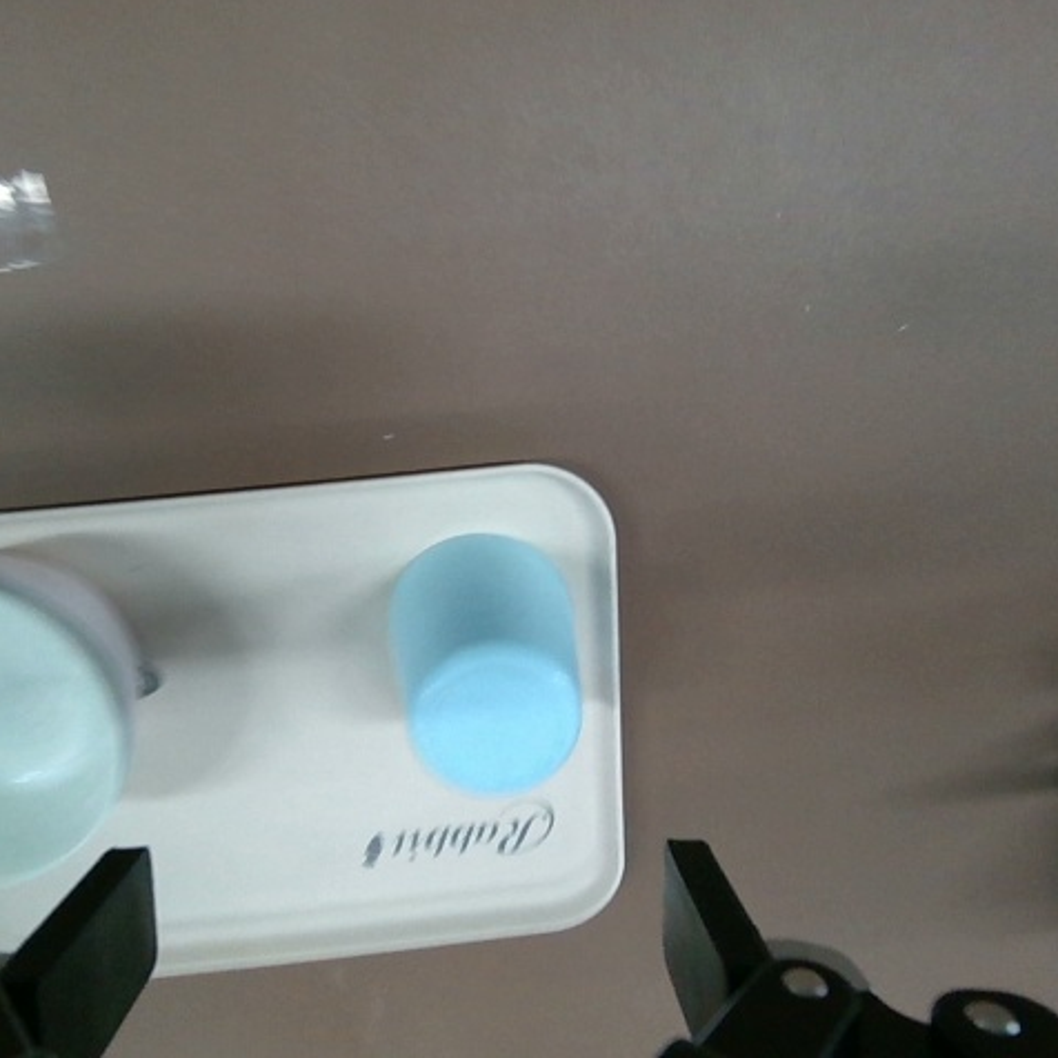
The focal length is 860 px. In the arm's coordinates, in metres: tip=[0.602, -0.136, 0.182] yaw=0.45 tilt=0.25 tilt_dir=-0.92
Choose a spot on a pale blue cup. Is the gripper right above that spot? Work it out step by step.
Pale blue cup: at (507, 656)
Going straight down, the gripper lands at: (414, 534)
Gap right in the picture ≈ 0.027 m
Gap up in the picture ≈ -0.005 m
Picture right, in the arm's axes = (cos(yaw), sin(yaw)) = (cos(0.45), sin(0.45)) = (0.900, 0.435)
Picture up, in the arm's axes = (-sin(yaw), cos(yaw)) = (-0.435, 0.900)
Move = gap right * picture right + gap up * picture up = 0.027 * (0.900, 0.435) + (-0.005) * (-0.435, 0.900) = (0.026, 0.007) m
Goal = tip + move = (0.602, -0.136) + (0.026, 0.007) = (0.628, -0.129) m
Distance to move = sqrt(0.026^2 + 0.007^2) = 0.027 m
Lined up (within 0.02 m)? 0.027 >= 0.02, so no
